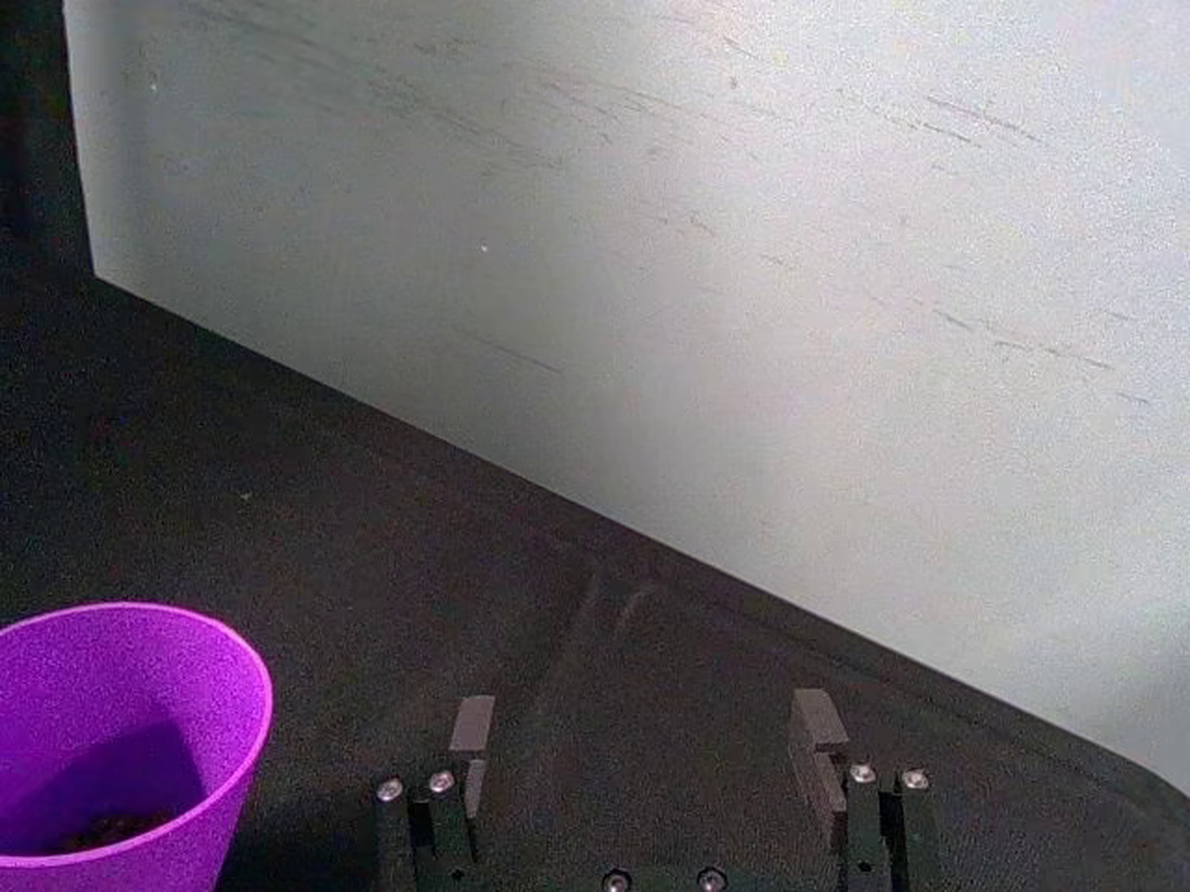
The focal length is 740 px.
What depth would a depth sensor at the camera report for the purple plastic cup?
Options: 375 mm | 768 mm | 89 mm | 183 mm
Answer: 183 mm
